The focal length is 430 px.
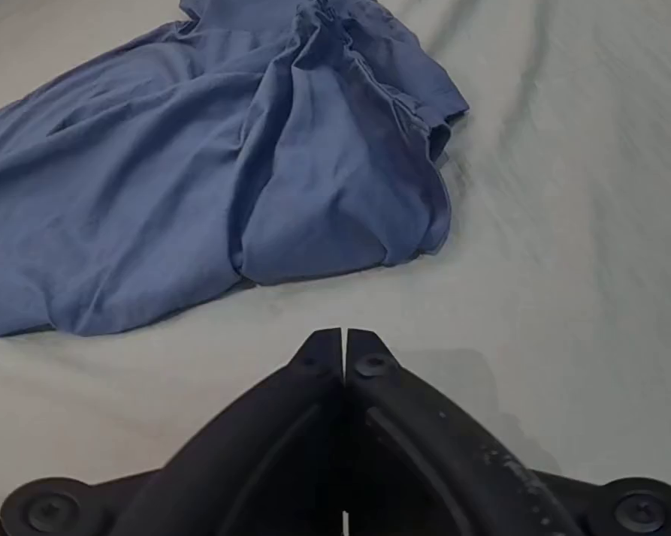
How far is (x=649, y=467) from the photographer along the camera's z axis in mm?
139

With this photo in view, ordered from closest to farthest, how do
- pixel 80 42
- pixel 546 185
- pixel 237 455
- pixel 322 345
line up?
pixel 237 455 → pixel 322 345 → pixel 546 185 → pixel 80 42

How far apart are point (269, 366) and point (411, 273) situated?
0.081 m

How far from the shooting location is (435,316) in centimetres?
19.5

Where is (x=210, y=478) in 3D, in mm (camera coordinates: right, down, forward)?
(-19, 34, 62)

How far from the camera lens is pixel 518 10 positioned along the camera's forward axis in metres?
0.298

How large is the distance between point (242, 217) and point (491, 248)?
0.420 ft

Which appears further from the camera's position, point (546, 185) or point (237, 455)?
point (546, 185)

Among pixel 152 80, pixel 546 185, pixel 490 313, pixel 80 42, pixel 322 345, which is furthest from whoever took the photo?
pixel 80 42

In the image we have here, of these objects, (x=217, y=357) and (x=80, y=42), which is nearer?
(x=217, y=357)

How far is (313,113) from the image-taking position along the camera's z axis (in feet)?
0.769

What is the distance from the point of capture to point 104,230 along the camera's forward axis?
9.79 inches

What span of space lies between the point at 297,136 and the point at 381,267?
87mm

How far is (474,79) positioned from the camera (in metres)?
0.265

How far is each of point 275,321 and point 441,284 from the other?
0.267 ft

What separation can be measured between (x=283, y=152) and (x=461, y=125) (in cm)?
11.2

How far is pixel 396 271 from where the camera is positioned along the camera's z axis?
0.210 m

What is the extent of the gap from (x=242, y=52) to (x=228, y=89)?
2.92 inches

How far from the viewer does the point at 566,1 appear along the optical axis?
0.296 meters

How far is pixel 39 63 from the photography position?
0.454 meters

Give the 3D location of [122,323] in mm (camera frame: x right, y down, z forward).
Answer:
(-116, 36, 220)

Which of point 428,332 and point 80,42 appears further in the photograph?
point 80,42

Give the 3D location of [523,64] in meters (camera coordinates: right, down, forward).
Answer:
(0.138, -0.141, 0.263)
